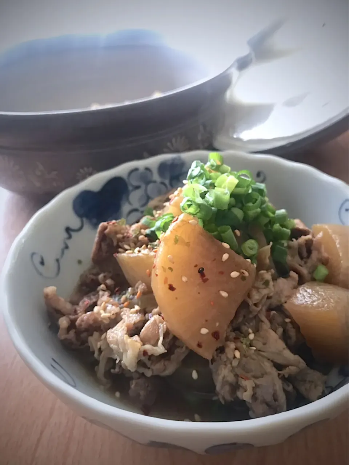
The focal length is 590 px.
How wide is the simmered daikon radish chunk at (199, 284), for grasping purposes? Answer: 4 cm.
